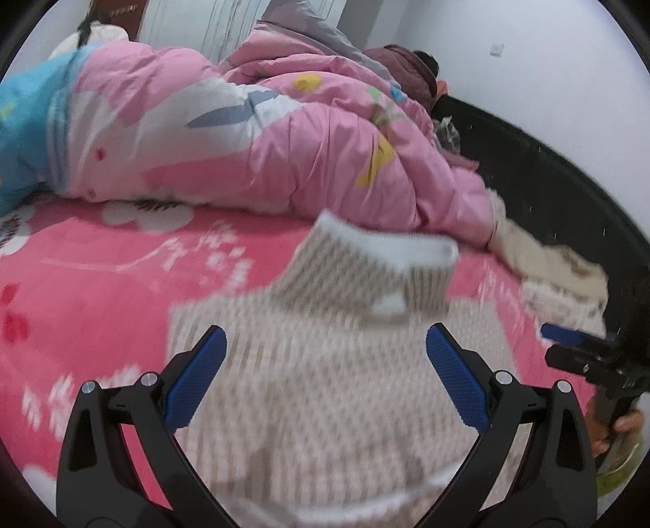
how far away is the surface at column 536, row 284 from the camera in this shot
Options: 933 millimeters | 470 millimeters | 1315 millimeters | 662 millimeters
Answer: 470 millimeters
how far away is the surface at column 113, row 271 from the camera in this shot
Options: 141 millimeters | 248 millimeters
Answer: 248 millimeters
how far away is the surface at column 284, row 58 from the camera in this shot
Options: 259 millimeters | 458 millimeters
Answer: 458 millimeters
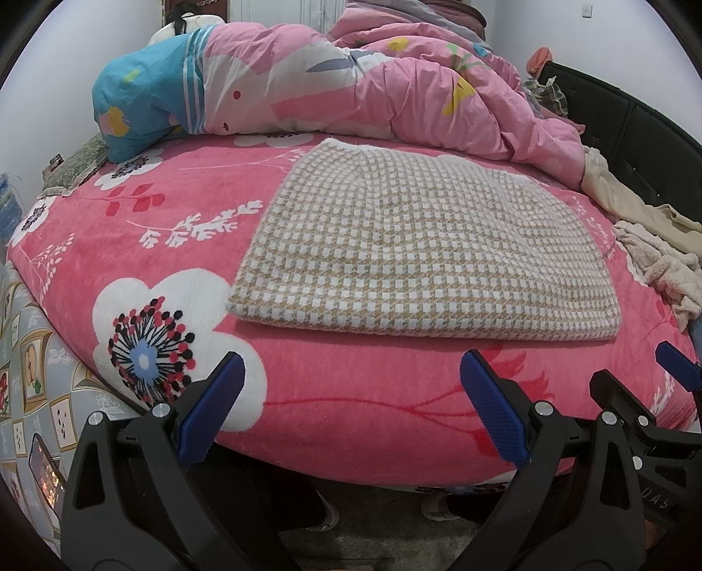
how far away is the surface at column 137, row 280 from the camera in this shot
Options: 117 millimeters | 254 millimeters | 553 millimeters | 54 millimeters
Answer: 254 millimeters
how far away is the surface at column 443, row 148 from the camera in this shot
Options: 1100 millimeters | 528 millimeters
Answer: 528 millimeters
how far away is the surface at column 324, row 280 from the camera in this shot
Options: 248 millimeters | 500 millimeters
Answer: 248 millimeters
